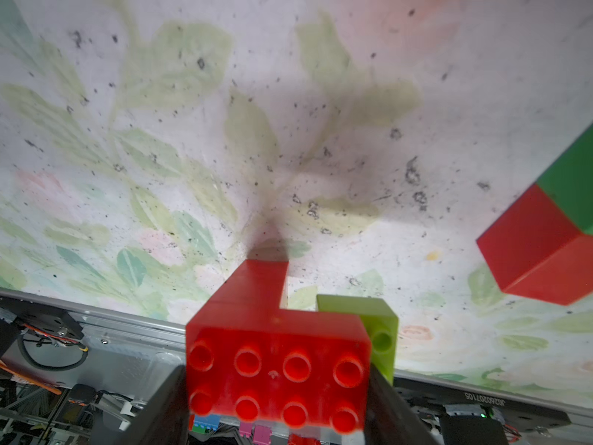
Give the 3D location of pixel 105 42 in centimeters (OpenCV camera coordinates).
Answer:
(-7.9, -6.9, 9.9)

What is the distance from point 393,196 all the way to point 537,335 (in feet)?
0.591

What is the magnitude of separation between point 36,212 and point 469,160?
27.6 cm

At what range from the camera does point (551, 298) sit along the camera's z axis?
126 mm

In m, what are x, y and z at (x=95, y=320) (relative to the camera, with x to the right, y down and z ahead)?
(-0.249, 0.113, 0.283)

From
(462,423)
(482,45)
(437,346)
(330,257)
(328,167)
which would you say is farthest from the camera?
(462,423)

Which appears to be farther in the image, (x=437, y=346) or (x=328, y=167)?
(x=437, y=346)

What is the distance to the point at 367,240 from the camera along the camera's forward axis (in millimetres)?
158

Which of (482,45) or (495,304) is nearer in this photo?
(482,45)

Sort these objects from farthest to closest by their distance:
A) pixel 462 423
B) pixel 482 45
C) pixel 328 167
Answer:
pixel 462 423
pixel 328 167
pixel 482 45

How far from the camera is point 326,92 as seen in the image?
0.348 ft

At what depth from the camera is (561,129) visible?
0.358 ft

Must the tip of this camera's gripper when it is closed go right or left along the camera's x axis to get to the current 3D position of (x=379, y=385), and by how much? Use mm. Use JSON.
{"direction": "right", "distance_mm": 34}

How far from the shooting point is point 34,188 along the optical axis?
0.154m

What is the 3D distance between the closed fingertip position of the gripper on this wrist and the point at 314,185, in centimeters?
8.5

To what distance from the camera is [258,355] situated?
0.258ft

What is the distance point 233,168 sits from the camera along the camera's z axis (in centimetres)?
13.2

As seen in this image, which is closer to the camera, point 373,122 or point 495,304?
point 373,122

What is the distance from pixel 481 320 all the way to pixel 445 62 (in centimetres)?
18.4

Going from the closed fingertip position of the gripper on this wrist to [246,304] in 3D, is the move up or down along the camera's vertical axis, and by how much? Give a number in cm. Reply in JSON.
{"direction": "up", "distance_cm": 2.2}

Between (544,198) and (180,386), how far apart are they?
0.528 ft

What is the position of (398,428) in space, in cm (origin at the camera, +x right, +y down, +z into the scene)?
(2.7, 5.0, 6.6)

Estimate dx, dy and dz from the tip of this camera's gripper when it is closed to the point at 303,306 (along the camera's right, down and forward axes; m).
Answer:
(0.013, 0.014, 0.123)

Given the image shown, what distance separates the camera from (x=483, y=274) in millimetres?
168

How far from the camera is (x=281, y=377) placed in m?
0.082

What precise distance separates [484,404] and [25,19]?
43.7 centimetres

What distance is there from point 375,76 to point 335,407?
11.2cm
